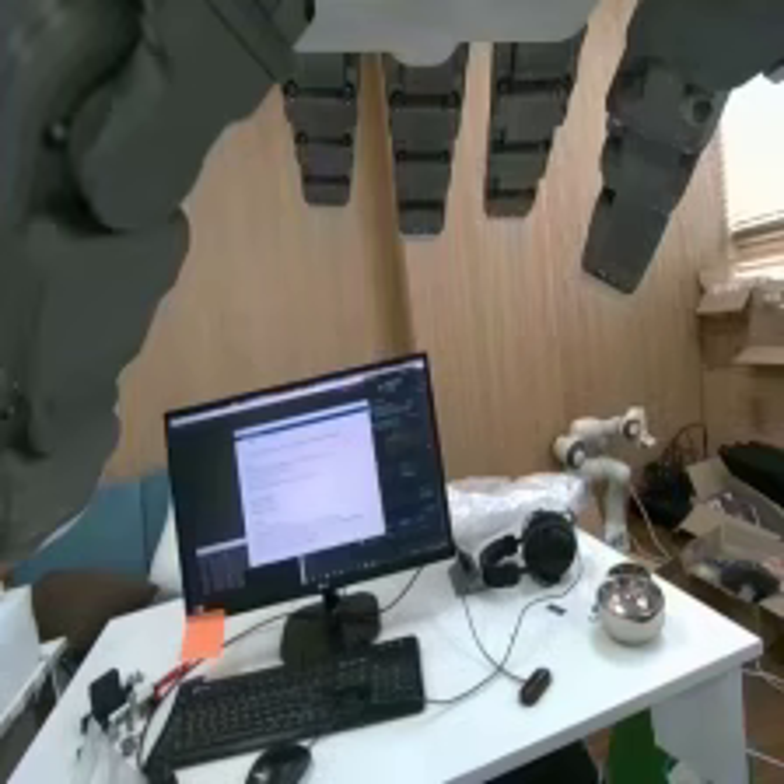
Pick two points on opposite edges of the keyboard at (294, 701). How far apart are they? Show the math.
Physical size ~ 43.7 cm
Endpoints: (165, 728), (422, 676)
Size in the image = sqrt((422 - 165)**2 + (728 - 676)**2) = 262 px
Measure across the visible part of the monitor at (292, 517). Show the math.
Physical size ~ 53.2 cm
Endpoints: (179, 533), (443, 496)
Size in the image = sqrt((443 - 179)**2 + (533 - 496)**2) = 267 px
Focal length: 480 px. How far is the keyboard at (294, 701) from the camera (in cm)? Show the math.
Distance from the camera = focal length * physical size / size in the image = 480 * 43.7 / 262 = 80.1 cm
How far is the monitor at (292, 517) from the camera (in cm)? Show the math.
Distance from the camera = focal length * physical size / size in the image = 480 * 53.2 / 267 = 95.6 cm
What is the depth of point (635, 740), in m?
1.200
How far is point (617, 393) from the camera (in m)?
3.117
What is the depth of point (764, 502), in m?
2.241
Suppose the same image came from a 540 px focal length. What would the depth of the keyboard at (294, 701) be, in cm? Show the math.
Distance from the camera = focal length * physical size / size in the image = 540 * 43.7 / 262 = 90.1 cm
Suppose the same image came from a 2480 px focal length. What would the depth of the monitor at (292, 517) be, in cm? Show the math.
Distance from the camera = focal length * physical size / size in the image = 2480 * 53.2 / 267 = 494.1 cm
